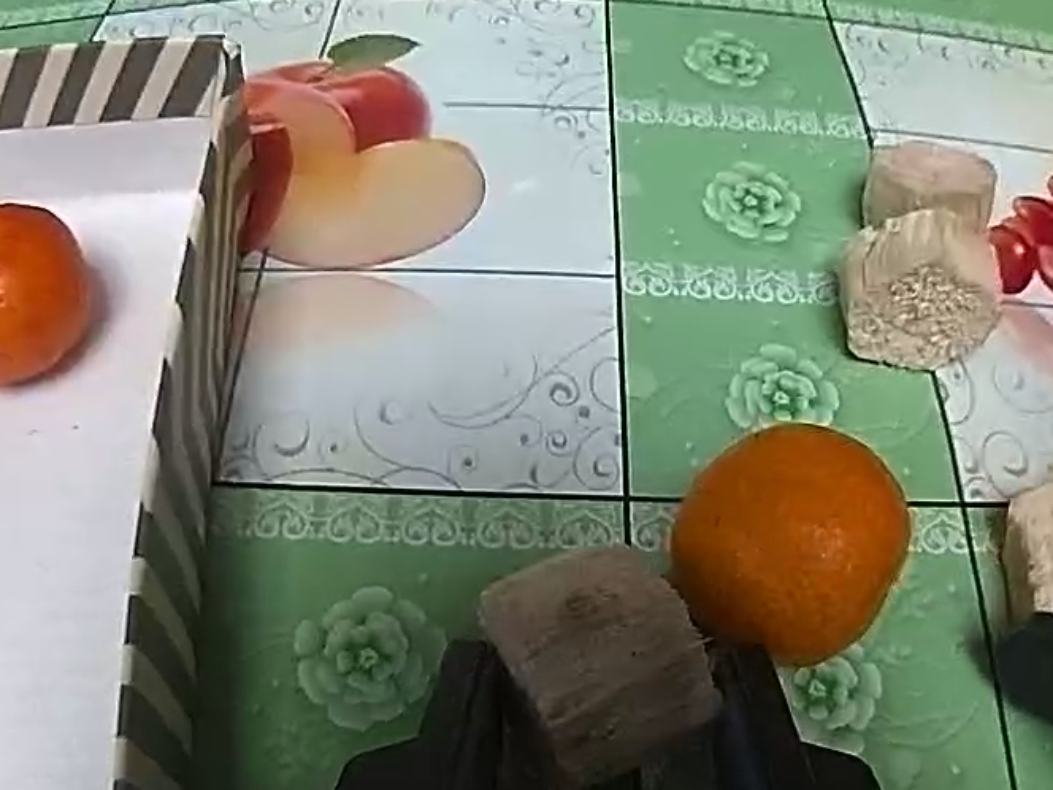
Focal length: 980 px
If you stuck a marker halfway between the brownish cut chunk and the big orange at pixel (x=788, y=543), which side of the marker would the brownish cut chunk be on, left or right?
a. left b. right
a
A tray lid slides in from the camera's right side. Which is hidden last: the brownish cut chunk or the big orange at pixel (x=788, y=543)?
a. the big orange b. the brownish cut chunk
b
